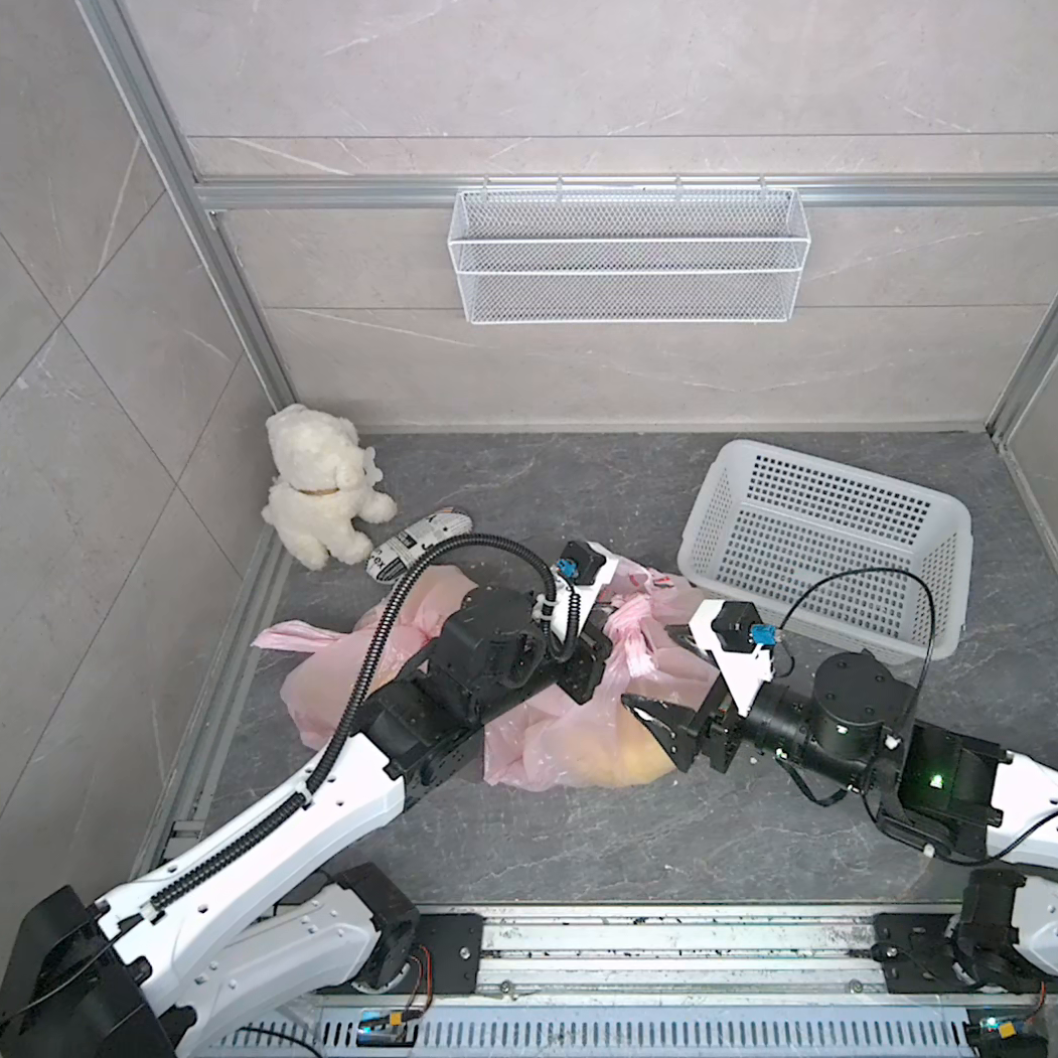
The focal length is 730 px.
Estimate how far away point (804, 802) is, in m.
0.85
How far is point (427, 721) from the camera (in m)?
0.56
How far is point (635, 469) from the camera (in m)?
1.18
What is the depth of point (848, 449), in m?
1.21
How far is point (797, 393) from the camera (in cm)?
121.5
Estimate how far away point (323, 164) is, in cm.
92.9
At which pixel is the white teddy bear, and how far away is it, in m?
(321, 499), 0.997 m
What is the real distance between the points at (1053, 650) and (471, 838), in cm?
78.4
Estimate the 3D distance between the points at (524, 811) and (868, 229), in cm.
86.6
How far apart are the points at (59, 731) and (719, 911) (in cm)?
70.7
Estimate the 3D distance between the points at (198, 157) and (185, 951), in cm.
89.0
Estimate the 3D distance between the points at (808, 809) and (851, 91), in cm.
83.6
